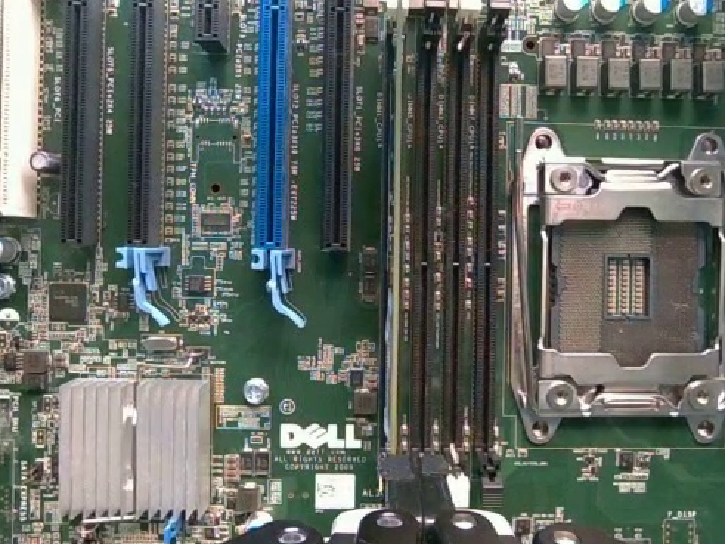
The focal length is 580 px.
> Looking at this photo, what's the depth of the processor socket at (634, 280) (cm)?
18.8 cm.
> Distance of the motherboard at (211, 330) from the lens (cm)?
19.3 cm.
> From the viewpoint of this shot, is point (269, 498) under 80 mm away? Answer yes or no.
No.
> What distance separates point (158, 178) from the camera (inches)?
7.4 in.
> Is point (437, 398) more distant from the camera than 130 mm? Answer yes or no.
Yes.
